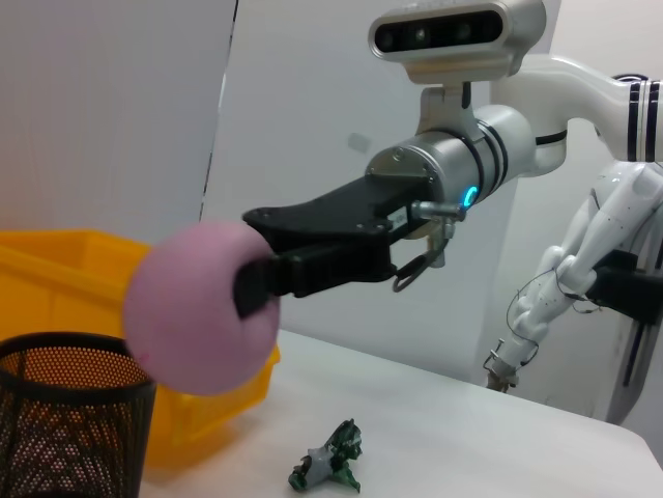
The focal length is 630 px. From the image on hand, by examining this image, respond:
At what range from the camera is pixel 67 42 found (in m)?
0.568

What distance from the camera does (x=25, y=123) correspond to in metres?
0.543

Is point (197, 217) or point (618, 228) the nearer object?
point (197, 217)

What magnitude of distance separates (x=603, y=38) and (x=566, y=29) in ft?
0.450

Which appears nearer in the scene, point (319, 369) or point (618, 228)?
point (319, 369)

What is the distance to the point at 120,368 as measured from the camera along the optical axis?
362 mm

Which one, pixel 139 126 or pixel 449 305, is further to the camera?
pixel 449 305

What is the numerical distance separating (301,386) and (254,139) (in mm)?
362

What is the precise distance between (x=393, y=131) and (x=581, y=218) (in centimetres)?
152.7

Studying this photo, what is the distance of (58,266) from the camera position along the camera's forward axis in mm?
441

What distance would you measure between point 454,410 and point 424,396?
0.037 m

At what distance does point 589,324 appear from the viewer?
2379 millimetres

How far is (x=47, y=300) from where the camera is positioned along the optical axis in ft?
1.471

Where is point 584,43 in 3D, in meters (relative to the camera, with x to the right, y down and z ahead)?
(0.965, -0.775, 2.367)

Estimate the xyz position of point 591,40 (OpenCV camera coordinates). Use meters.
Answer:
(0.986, -0.780, 2.361)

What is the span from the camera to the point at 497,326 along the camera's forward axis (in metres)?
2.526

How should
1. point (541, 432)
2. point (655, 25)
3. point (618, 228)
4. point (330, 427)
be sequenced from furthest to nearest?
point (655, 25) > point (618, 228) > point (541, 432) > point (330, 427)

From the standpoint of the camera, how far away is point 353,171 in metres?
0.828

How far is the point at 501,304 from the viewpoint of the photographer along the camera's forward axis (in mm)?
2518

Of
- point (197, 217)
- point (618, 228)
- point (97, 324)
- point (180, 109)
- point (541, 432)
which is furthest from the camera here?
point (618, 228)

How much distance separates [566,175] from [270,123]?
1866 millimetres

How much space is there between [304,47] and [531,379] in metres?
1.989

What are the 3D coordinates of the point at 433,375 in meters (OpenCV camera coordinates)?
(0.135, 0.154, 0.787)
